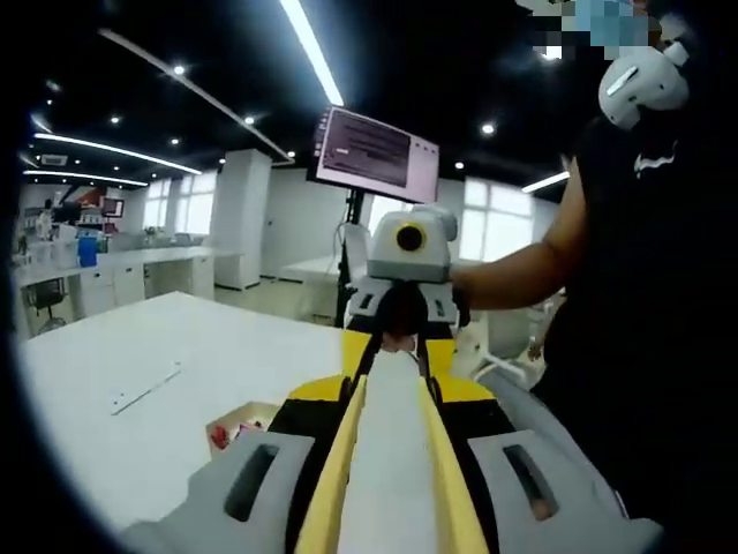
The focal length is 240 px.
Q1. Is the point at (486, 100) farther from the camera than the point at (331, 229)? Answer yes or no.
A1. No.

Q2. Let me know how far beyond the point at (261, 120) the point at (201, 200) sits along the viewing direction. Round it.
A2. 4 feet.

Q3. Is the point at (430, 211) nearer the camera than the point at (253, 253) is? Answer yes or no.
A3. Yes.

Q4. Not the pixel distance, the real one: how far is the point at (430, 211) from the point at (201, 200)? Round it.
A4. 19 feet.

